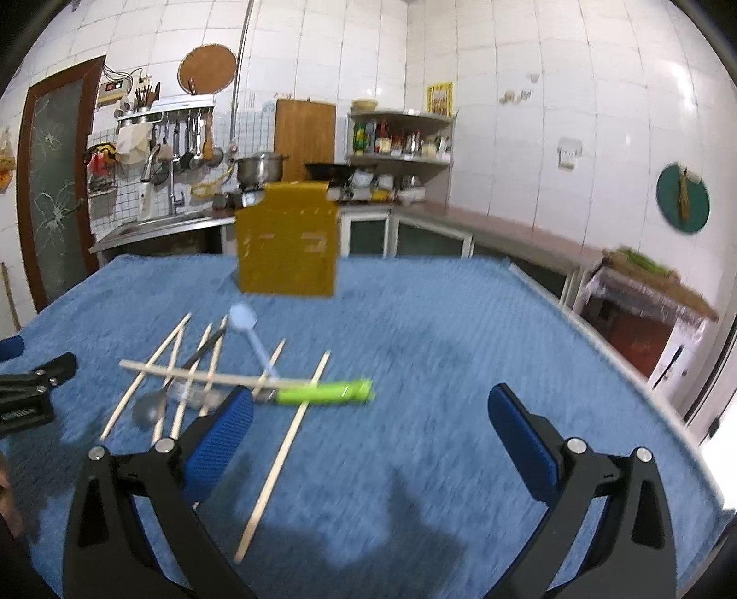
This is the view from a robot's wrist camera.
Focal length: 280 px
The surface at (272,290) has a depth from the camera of 0.42 m.
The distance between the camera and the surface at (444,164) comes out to 1.81 m.
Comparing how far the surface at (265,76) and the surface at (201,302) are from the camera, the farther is the surface at (265,76).
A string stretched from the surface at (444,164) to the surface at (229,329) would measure 1.94 m.
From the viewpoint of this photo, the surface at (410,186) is 1.92 m away.
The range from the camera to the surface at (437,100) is 1.67 m.
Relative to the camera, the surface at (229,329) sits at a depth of 0.33 m.
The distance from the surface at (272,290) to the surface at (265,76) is 1.72 m.
